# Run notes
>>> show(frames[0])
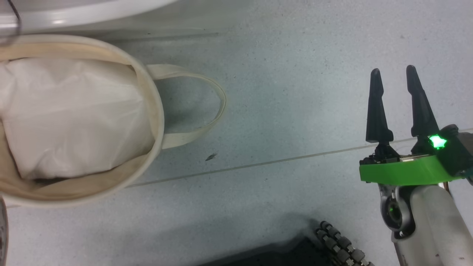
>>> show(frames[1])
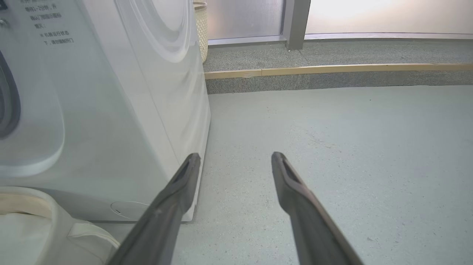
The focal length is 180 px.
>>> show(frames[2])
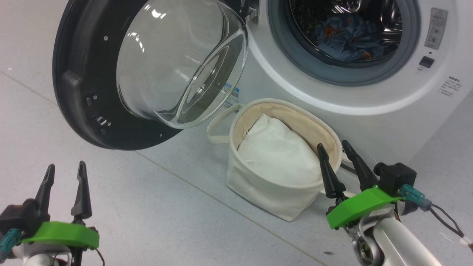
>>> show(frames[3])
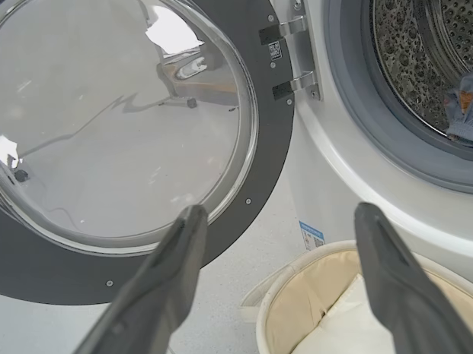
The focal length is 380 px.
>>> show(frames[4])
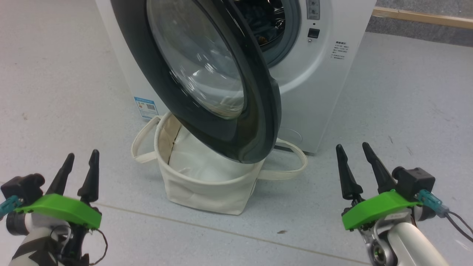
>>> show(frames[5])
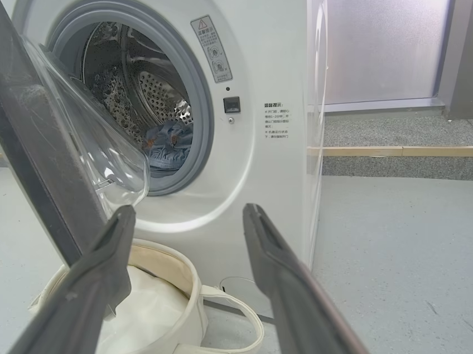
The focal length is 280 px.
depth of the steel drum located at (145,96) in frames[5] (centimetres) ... 71
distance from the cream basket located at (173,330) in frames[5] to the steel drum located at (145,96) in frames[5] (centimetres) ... 57
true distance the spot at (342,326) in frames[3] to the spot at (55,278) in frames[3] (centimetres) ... 35
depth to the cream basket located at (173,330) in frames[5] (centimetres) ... 36
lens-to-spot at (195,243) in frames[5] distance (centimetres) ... 49
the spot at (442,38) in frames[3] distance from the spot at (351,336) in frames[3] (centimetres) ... 50
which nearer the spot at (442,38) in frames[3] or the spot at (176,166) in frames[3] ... spot at (176,166) in frames[3]
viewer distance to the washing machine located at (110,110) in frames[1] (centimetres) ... 20
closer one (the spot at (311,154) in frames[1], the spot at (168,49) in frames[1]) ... spot at (168,49) in frames[1]
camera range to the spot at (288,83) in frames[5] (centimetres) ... 31
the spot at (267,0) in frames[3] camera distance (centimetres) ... 41
